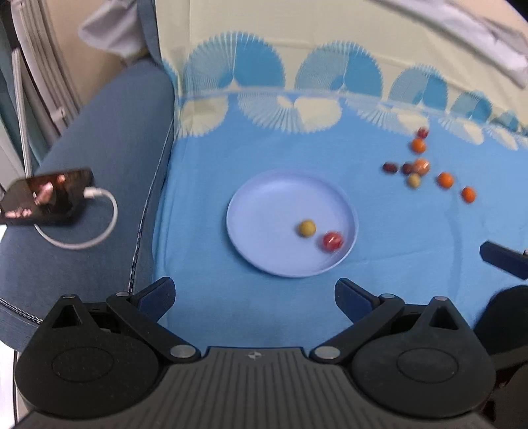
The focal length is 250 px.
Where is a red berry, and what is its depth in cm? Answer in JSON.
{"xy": [332, 240], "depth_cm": 33.8}
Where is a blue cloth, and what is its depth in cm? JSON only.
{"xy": [420, 239], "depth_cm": 35.4}
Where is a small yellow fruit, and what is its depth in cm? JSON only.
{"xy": [307, 227], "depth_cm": 35.7}
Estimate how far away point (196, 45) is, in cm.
47.4
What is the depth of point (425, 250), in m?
0.340
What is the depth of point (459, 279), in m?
0.299
